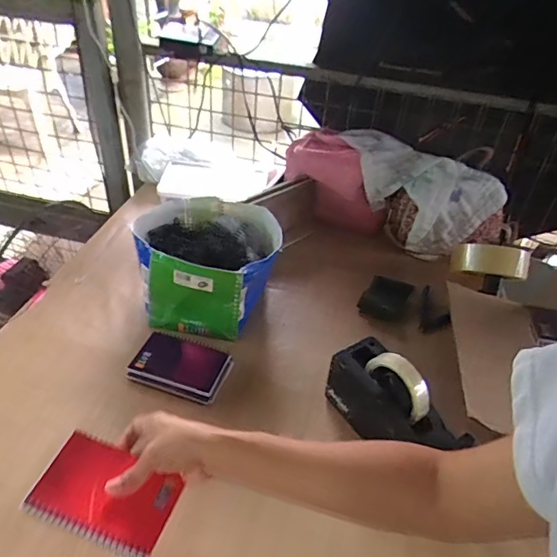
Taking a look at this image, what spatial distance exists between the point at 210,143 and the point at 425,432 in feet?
3.177

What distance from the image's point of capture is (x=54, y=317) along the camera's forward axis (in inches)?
31.54

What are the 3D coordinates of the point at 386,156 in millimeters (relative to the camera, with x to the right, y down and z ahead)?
(237, -268, 1048)

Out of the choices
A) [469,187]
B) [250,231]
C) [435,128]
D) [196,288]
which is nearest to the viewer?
[196,288]

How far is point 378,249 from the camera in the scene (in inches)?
41.12

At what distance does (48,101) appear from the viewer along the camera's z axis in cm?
125.4

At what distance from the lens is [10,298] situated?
101.5cm

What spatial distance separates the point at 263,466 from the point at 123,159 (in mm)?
1064

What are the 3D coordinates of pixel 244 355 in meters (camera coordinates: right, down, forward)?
(-0.055, 0.124, 0.773)

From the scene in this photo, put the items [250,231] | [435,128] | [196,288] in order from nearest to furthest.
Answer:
[196,288] < [250,231] < [435,128]

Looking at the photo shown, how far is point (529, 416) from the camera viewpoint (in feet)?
1.037

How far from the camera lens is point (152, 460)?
451 mm

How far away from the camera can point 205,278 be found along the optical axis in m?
0.737

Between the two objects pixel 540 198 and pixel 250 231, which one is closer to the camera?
pixel 250 231

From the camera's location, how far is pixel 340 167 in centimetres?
103.4

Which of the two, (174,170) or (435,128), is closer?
(174,170)

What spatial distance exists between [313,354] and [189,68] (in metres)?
0.758

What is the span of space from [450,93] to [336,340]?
2.150 ft

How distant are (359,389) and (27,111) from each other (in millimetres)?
1207

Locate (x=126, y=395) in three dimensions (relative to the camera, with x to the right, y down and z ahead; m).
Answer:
(-0.222, 0.171, 0.700)

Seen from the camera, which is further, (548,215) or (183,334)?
(548,215)

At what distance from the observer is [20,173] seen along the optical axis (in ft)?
4.773

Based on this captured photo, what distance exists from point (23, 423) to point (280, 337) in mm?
402
